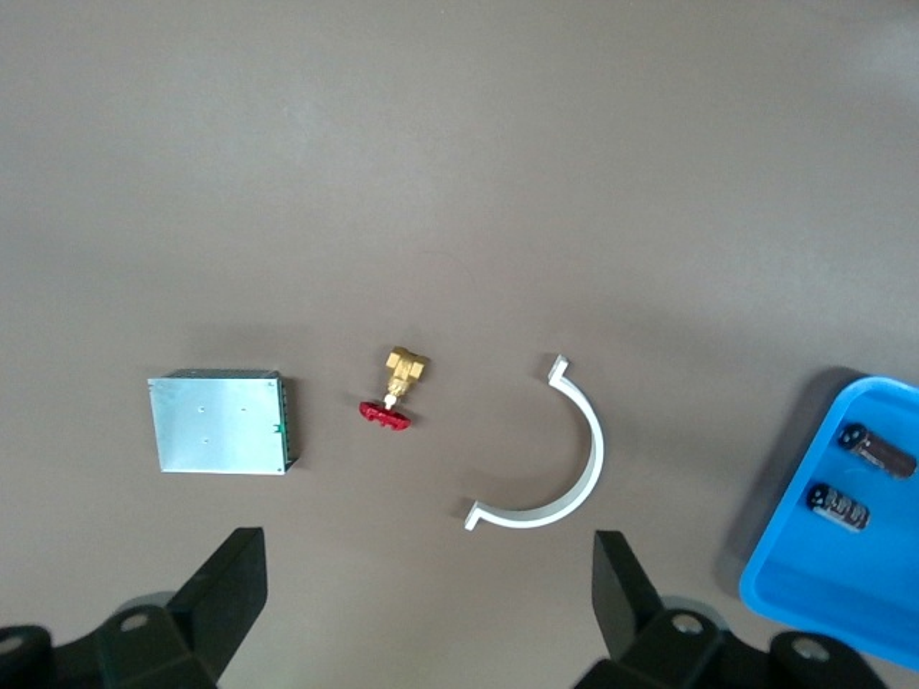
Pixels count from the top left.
Am I, at my fingertips, closer than 99 centimetres to the grey metal box at pixel (218, 416)? Write 1 for yes and 0 for no. Answer: 1
Relative to the gripper, is the white curved plastic clip at pixel (560, 508) on the left? Write 1 for yes and 0 for no. Answer: 0
From where this photo was taken, how far away is the white curved plastic clip at pixel (560, 508)? No need to be exact. Answer: 55 centimetres from the camera.
